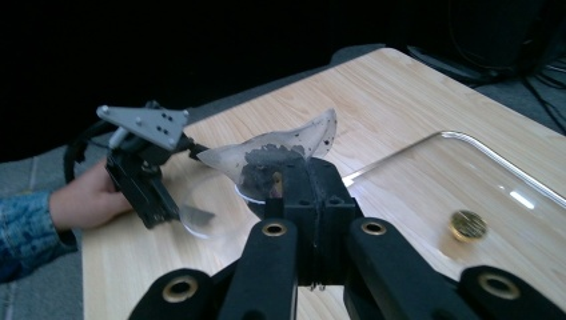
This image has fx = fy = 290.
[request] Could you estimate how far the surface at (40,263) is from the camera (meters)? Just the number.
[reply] 0.327
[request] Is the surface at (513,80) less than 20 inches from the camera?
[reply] no
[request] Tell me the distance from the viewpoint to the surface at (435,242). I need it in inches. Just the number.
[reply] 11.9
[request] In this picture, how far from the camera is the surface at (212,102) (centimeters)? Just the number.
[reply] 132.5
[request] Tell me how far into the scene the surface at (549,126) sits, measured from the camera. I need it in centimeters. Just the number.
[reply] 123.5
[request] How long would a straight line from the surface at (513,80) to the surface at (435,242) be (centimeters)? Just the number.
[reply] 161.0
